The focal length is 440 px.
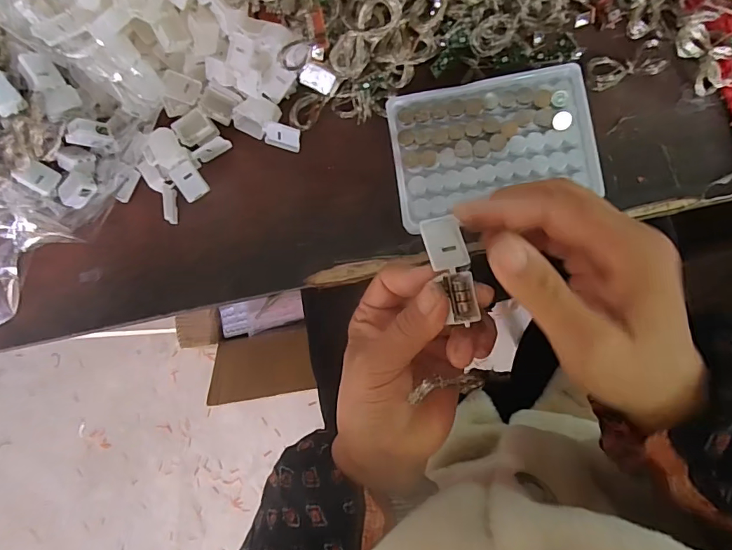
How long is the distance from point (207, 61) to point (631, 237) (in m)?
0.310

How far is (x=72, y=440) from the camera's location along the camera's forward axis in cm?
109.8

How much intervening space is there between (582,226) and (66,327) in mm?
376

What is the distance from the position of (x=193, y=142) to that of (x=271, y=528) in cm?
27.8

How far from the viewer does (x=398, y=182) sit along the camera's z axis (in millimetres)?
305

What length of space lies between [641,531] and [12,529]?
4.892 feet

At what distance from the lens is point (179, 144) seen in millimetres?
334

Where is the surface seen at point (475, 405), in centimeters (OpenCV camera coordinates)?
(10.2, 12.2, 41.3)

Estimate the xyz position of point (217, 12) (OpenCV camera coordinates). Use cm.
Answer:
(-10.2, -18.0, 30.4)

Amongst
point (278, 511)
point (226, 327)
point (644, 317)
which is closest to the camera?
point (644, 317)

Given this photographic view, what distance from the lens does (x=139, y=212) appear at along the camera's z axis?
0.356 meters

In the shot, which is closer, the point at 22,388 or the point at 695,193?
the point at 695,193

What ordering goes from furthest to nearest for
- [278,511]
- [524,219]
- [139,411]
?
[139,411], [278,511], [524,219]

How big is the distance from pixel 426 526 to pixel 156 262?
0.897 ft

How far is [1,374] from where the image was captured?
45.67 inches

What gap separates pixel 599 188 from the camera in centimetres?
28.6

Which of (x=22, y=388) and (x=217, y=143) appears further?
(x=22, y=388)

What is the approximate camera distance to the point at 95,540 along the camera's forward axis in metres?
1.085

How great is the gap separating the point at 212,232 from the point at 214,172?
48mm

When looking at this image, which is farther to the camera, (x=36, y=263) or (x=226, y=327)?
(x=226, y=327)

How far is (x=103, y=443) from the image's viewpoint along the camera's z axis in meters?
1.092

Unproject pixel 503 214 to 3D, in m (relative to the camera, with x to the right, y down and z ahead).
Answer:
(0.065, -0.029, 0.210)

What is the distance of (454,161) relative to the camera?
30.3 centimetres
